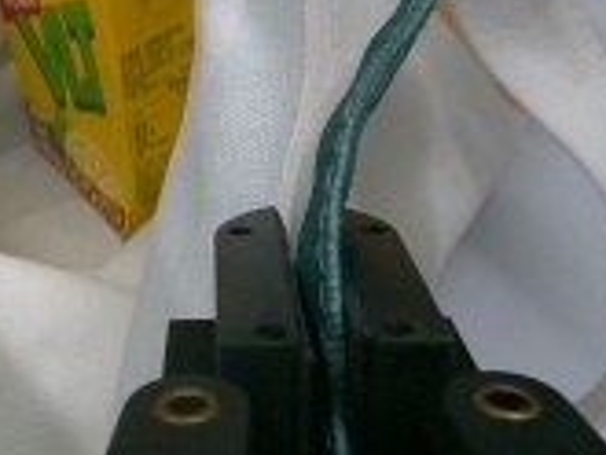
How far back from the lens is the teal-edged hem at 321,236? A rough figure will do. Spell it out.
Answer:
Ten centimetres.
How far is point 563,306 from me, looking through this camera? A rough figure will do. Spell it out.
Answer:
Twenty-four centimetres.
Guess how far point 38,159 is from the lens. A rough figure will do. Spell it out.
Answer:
Twenty-seven centimetres.
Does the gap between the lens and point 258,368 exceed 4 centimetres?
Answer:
Yes.
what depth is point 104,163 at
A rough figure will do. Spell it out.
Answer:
Twenty-three centimetres.
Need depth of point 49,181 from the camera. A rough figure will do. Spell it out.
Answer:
Twenty-six centimetres.
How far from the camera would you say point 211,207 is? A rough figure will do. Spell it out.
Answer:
Fourteen centimetres.
